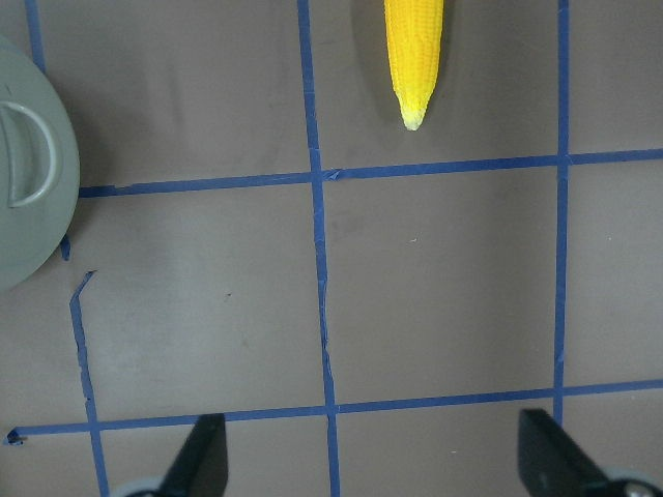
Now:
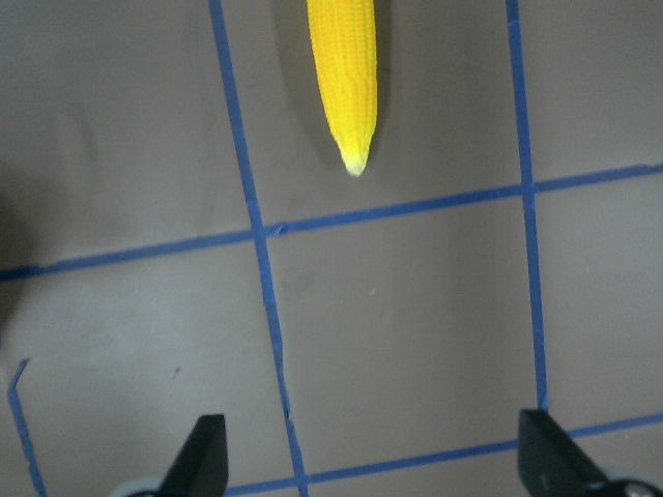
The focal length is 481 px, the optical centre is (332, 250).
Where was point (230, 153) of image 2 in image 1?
[300, 101]
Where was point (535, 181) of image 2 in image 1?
[570, 154]
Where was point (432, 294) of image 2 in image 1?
[466, 249]
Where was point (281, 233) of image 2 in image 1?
[337, 178]
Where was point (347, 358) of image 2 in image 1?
[383, 300]
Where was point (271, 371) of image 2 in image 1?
[313, 305]
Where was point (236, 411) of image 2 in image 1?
[278, 338]
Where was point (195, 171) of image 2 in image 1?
[266, 114]
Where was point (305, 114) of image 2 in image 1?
[370, 72]
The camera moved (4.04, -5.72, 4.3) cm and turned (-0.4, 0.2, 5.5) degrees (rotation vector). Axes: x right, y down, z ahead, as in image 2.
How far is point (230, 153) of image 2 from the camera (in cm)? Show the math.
Same point in image 1: (300, 101)
Lens distortion: small
Without the rotation = (300, 101) rotated by (0.4, -0.2, -5.5) degrees = (284, 101)
Shift in x = 284 - 230 = 54 px
Pixels from centre = 284 - 332 = -48 px
Depth = (focal length * move right - pixels from centre * move ahead) / shift = (481 * 4.04 - (-48) * 4.3) / 54 = (1943.24 - (-206.4)) / 54 = 2149.64 / 54 = 39.8 cm
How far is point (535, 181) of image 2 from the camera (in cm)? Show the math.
Same point in image 1: (570, 154)
Lens distortion: small
Without the rotation = (570, 154) rotated by (0.4, -0.2, -5.5) degrees = (558, 128)
Shift in y = 128 - 181 = -53 px
Pixels from centre = 128 - 250 = -122 px
Depth = (focal length * move down - pixels from centre * move ahead) / shift = (481 * (-5.72) - (-122) * 4.3) / (-53) = (-2751.32 - (-524.6)) / (-53) = -2226.72 / (-53) = 42.0 cm
